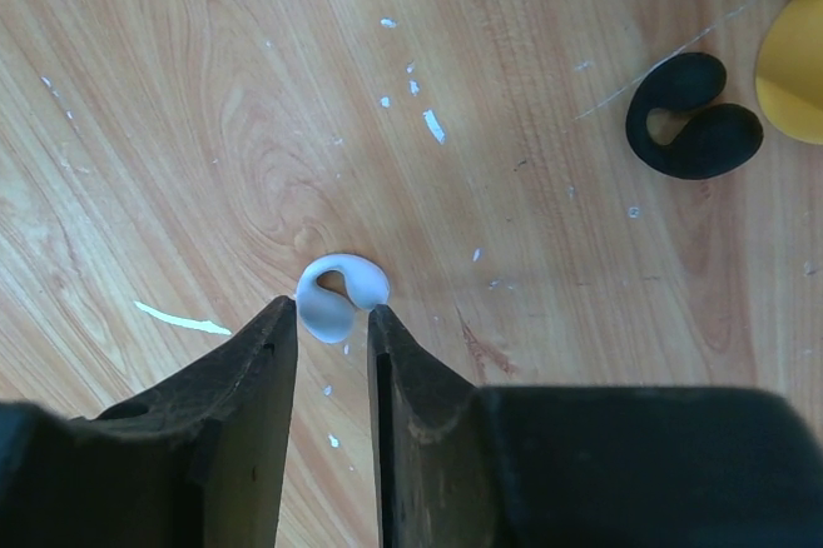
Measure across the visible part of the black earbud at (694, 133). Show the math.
Real size: about 2.6 cm
Endpoints: (653, 70), (721, 173)
Size in pixels = sqrt((721 - 653)^2 + (173 - 70)^2) = 123 px
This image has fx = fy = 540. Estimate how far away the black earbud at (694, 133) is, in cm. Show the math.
Distance from the camera = focal length * real size / size in pixels = 540 * 2.6 / 123 = 11.4 cm
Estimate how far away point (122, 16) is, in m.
0.13
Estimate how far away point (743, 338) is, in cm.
14.5
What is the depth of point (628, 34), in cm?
11.3
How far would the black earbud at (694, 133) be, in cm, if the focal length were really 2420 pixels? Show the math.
Distance from the camera = focal length * real size / size in pixels = 2420 * 2.6 / 123 = 51.2 cm
